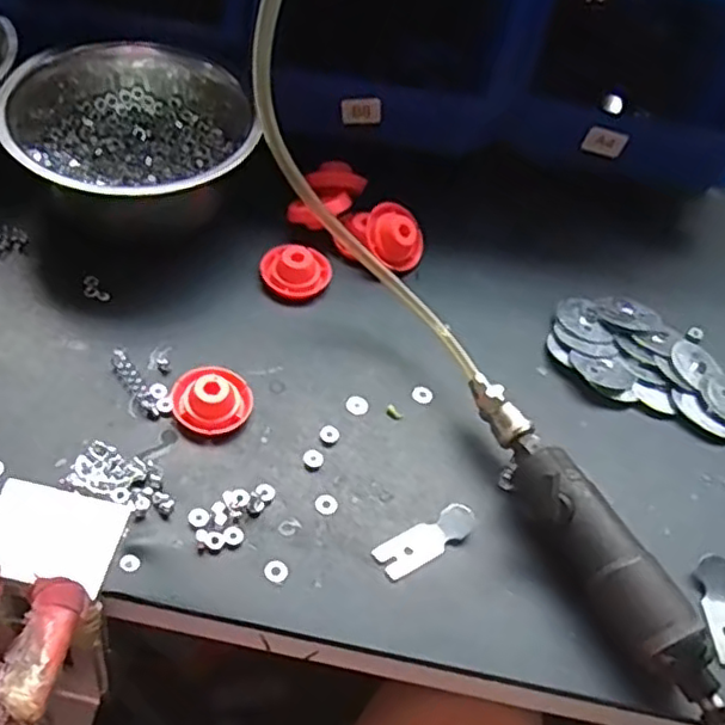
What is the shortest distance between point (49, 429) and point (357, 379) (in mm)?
203

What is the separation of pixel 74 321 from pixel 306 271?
0.167 meters

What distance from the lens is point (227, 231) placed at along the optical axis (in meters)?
0.552

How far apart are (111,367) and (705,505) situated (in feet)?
1.277

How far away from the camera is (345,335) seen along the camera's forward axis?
1.721 ft

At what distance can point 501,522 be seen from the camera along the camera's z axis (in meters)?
0.444

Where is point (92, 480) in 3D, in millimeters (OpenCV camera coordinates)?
(-158, 69, 407)

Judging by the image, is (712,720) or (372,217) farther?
(372,217)

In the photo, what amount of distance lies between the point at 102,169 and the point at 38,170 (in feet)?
0.325

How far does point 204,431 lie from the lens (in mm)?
443

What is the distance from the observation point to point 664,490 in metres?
0.487

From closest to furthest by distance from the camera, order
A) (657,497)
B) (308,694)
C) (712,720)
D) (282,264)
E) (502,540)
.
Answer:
(712,720)
(502,540)
(657,497)
(282,264)
(308,694)

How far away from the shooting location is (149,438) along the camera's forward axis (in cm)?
43.8

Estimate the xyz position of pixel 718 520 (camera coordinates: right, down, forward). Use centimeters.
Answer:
(21.9, 10.1, 47.9)

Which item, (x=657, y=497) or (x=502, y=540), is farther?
(x=657, y=497)

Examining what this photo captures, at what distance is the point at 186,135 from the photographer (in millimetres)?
593

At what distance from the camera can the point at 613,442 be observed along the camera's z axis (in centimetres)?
50.4

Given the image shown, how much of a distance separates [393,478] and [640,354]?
21.1 centimetres

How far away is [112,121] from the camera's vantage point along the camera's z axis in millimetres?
583

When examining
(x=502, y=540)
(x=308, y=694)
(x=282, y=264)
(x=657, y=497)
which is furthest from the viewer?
(x=308, y=694)

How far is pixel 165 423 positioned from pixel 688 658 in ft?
1.048

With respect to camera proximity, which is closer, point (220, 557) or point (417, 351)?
point (220, 557)

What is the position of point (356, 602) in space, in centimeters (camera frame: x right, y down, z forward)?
(-0.3, 13.3, 39.2)
